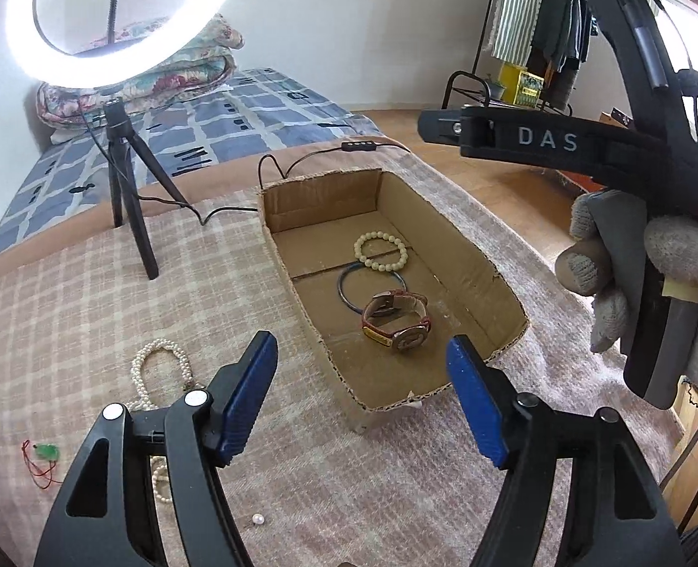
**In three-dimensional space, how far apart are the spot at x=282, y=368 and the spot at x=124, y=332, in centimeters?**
17.0 cm

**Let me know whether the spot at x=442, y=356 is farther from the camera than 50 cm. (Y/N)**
N

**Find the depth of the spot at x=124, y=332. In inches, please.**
9.6 in

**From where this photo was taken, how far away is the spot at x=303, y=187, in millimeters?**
333 mm

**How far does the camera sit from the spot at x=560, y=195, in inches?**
49.7 in

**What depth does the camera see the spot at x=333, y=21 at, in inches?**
45.1 in

